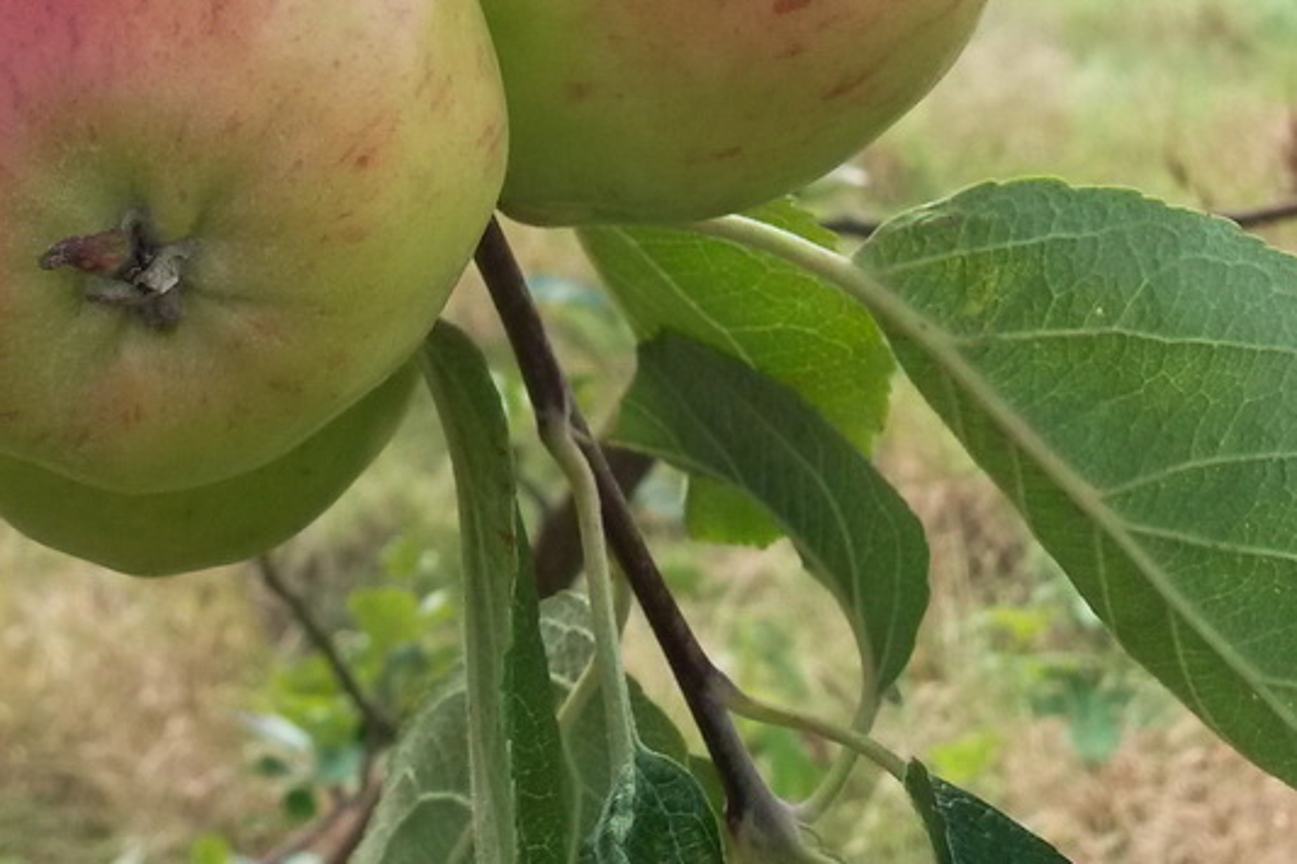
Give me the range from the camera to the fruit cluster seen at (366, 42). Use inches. roughly 9.9 inches
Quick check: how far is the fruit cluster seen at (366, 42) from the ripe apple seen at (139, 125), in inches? roughly 0.8 inches
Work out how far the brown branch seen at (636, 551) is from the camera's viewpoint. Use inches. roughly 12.6 inches
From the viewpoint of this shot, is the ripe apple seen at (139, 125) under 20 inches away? yep
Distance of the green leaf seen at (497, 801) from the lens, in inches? roughly 11.2 inches
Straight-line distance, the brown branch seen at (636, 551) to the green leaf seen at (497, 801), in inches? roughly 1.7 inches
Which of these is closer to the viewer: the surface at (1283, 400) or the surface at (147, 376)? the surface at (147, 376)
